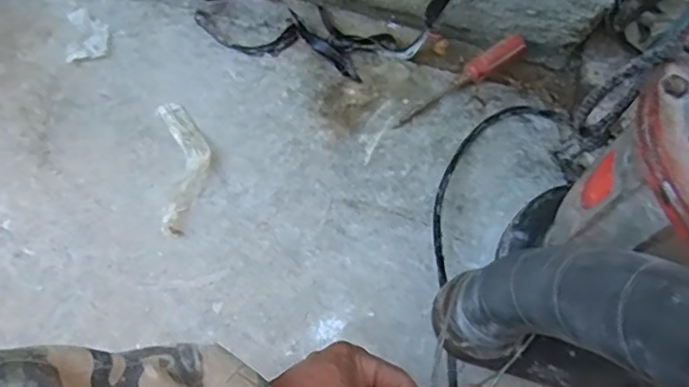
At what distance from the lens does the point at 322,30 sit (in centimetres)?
64.6

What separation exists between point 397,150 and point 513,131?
0.113 metres

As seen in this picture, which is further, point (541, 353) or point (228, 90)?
point (228, 90)

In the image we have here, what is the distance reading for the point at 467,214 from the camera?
0.560 m

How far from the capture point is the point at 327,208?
559mm

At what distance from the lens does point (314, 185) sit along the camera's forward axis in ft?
1.859

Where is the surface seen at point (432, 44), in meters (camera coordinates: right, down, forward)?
(0.090, -0.153, 0.637)

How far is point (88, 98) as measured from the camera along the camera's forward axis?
1.960 ft

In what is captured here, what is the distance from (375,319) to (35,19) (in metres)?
0.456

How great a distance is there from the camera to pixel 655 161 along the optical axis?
0.872 ft

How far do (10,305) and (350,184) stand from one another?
306 millimetres

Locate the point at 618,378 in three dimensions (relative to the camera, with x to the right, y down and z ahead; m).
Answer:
(0.196, 0.132, 0.443)

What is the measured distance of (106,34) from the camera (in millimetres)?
619

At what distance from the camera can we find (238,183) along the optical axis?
1.866ft

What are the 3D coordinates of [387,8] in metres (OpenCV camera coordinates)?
(0.043, -0.186, 0.623)

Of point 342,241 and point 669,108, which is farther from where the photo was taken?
point 342,241

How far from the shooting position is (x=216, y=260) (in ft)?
1.786

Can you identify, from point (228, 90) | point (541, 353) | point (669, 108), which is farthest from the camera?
point (228, 90)

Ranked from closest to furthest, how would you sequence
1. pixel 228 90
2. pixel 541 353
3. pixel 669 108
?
pixel 669 108 → pixel 541 353 → pixel 228 90

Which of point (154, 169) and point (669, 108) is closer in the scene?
point (669, 108)

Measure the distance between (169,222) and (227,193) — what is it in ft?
0.189

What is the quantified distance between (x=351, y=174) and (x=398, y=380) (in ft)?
0.721

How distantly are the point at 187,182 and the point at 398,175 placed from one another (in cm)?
19.2
